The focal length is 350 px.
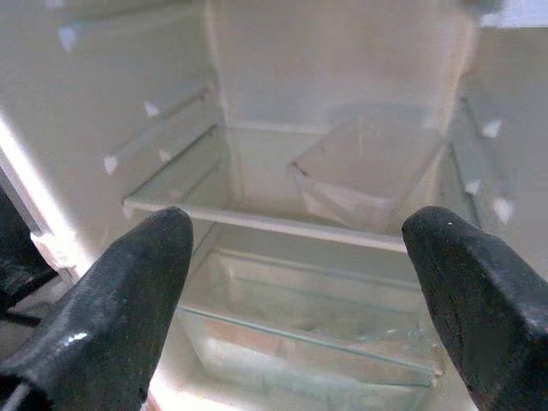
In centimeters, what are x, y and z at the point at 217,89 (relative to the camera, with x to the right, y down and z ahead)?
(-8.3, -17.2, 52.3)

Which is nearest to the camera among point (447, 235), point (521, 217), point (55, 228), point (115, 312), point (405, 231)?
point (115, 312)

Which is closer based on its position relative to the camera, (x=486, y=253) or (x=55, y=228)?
(x=486, y=253)

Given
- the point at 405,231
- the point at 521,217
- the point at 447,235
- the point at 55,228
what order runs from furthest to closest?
the point at 55,228 → the point at 521,217 → the point at 405,231 → the point at 447,235

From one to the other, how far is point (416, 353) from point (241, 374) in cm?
28.3

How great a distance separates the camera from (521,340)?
0.057 meters

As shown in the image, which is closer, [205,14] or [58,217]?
[58,217]

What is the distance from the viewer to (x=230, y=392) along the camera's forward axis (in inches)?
22.86

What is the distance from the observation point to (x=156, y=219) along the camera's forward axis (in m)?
0.090

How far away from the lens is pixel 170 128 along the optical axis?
444 mm

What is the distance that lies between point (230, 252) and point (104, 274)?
0.526m

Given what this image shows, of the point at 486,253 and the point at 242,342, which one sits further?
the point at 242,342

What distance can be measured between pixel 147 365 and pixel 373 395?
1.594ft

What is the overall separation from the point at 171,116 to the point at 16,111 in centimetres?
18.3

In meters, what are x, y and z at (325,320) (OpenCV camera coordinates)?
(0.082, 0.181, 0.535)

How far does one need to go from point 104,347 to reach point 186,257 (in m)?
0.041

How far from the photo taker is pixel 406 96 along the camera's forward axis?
0.441 m

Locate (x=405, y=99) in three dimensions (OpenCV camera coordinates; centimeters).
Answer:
(17.0, -13.3, 44.3)

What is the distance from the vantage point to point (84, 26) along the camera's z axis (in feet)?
1.027

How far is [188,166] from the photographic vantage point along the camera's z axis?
48.9 cm

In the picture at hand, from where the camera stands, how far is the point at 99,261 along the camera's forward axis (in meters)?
0.070

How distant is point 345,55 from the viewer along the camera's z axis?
447 millimetres

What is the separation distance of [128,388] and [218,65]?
0.507 meters
